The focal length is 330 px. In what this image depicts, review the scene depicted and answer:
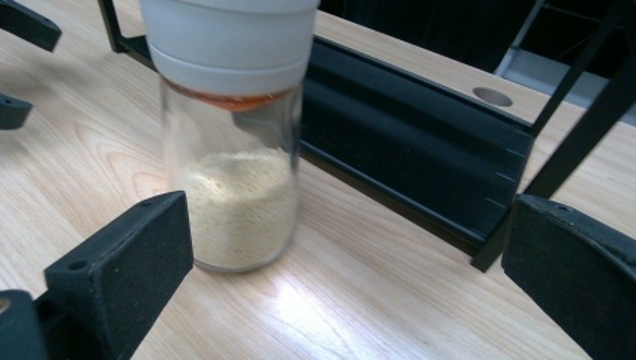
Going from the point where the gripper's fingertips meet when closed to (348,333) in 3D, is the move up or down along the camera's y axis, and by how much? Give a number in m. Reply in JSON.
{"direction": "down", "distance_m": 0.057}

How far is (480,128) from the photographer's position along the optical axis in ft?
0.829

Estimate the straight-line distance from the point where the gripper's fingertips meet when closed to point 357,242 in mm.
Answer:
70

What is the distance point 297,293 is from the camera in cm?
14.9

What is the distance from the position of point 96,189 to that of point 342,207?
133mm

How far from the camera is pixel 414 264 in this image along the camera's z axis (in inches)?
6.72

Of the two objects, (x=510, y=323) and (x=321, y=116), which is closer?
(x=510, y=323)

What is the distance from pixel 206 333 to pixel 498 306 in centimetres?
13.7

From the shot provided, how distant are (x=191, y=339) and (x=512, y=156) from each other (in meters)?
0.228

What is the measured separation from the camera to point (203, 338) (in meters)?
0.127

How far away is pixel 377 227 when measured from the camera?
185 millimetres

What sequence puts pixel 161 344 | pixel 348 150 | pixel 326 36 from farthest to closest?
pixel 326 36
pixel 348 150
pixel 161 344

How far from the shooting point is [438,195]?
0.189 metres

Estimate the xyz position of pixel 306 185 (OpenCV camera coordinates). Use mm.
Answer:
(-6, 3, 202)

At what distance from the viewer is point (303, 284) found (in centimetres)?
15.3

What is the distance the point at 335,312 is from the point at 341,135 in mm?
116

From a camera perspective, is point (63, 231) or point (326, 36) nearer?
point (63, 231)

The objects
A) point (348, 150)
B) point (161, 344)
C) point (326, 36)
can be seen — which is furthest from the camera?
point (326, 36)

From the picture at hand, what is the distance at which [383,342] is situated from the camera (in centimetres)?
13.9

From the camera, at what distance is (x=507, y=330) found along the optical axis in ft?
0.494

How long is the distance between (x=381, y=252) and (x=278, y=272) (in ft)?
0.184

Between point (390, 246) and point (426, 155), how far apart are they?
0.242 feet

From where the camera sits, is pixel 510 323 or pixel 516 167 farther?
pixel 516 167

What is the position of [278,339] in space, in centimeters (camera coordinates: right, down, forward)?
(-1.6, 6.5, 13.3)

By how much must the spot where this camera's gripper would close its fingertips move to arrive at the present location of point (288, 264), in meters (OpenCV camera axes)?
(-0.023, 0.033, 0.047)

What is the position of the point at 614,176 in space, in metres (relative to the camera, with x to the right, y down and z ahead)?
(0.233, -0.004, 0.253)

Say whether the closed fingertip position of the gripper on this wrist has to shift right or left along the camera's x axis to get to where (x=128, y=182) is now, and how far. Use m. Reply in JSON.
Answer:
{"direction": "left", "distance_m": 0.112}
